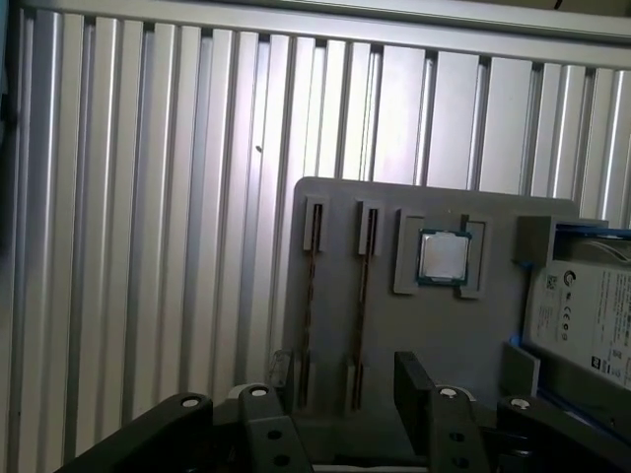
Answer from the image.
[request] How far is pixel [378, 262] from me, looking through this camera in millimetres?
[reply] 274 mm
[request] what's the gap in depth from pixel [443, 392] to pixel [333, 272]
Use millimetres.
[reply] 164 mm
[request] Pixel [328, 445] to pixel [333, 272], how far in millimetres?
[reply] 127 mm
